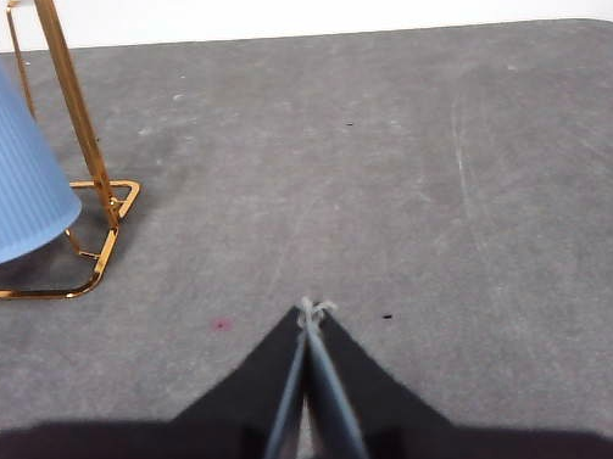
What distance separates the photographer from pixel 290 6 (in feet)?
2.28

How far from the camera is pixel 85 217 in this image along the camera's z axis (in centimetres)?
38.4

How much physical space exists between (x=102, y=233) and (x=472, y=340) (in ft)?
0.79

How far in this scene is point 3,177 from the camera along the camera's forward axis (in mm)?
268

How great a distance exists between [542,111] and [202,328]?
0.37 metres

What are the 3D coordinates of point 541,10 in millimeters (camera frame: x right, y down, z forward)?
(302, -282, 698)

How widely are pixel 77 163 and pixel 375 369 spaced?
41.4 centimetres

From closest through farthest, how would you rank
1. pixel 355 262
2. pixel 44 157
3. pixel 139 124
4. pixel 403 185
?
pixel 44 157 < pixel 355 262 < pixel 403 185 < pixel 139 124

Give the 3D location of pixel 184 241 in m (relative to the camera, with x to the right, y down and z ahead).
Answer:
(-0.079, 0.008, 0.357)

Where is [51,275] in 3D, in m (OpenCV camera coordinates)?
(-0.153, 0.028, 0.335)

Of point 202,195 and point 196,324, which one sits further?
point 202,195

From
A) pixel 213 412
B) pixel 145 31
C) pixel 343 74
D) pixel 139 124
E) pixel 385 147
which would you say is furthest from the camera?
pixel 145 31

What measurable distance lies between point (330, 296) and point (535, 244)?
133mm

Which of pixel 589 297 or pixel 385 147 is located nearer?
pixel 589 297

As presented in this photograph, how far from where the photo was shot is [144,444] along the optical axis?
0.181ft

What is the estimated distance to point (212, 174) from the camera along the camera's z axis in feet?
1.40

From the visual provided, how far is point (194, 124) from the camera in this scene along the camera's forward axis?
0.50 meters

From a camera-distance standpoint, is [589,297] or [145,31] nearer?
[589,297]

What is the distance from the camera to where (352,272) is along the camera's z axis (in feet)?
1.06

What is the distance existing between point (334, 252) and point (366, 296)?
0.04 meters

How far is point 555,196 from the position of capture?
14.89 inches

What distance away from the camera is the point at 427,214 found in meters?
0.37

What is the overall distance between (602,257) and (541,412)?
0.411ft
